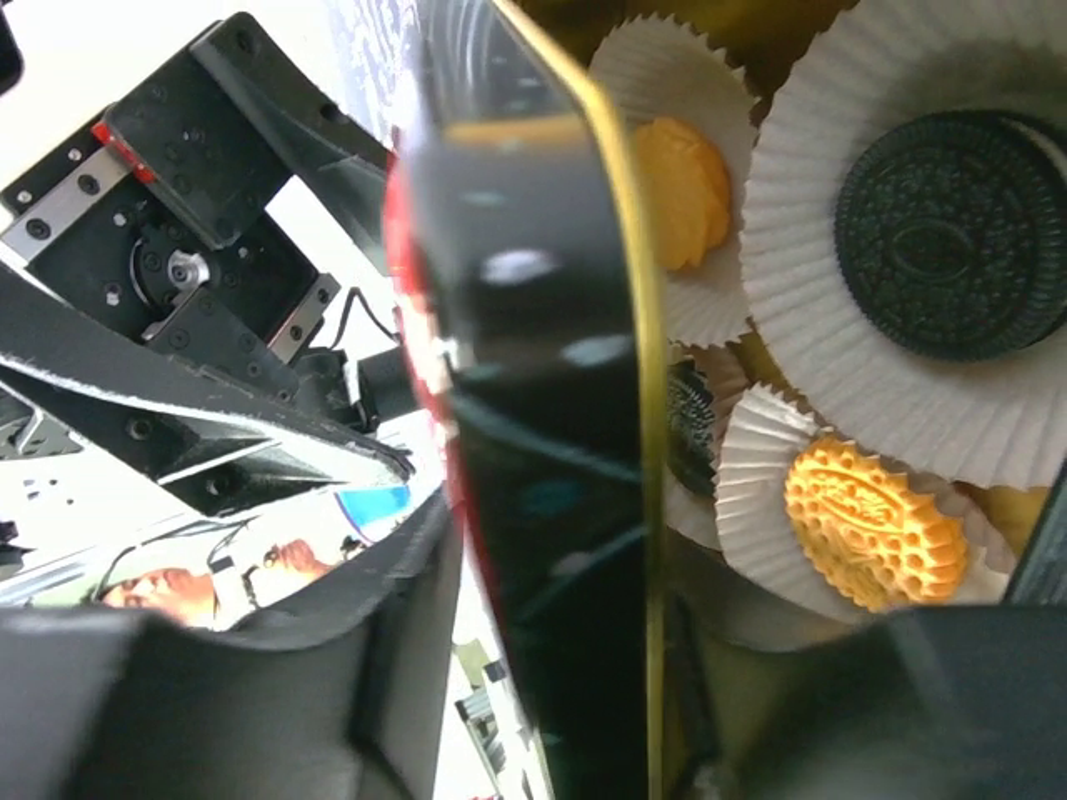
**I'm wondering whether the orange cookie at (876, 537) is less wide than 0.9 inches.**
No.

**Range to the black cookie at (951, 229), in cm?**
11.7

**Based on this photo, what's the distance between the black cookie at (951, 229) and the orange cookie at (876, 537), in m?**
0.076

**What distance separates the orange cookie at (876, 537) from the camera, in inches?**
6.2

